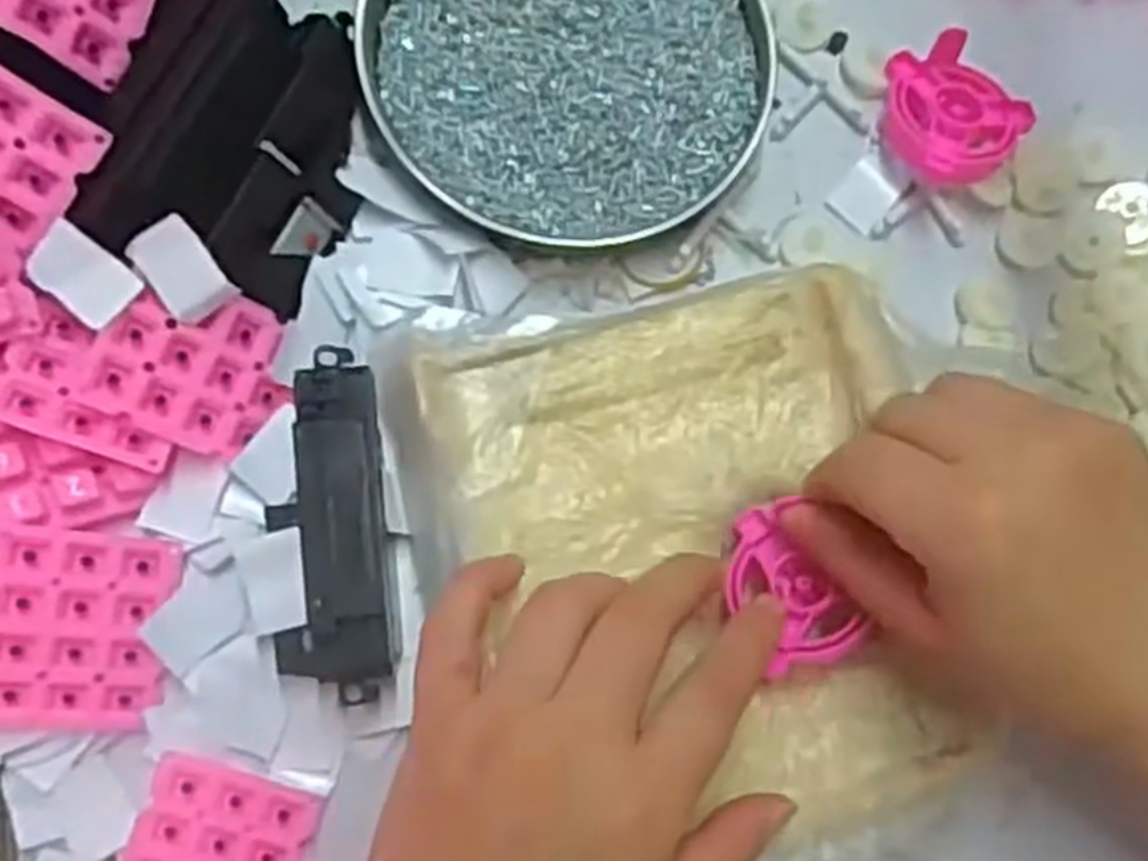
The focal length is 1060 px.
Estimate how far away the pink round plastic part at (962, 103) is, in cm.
38.0
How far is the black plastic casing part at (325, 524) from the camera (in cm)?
33.0
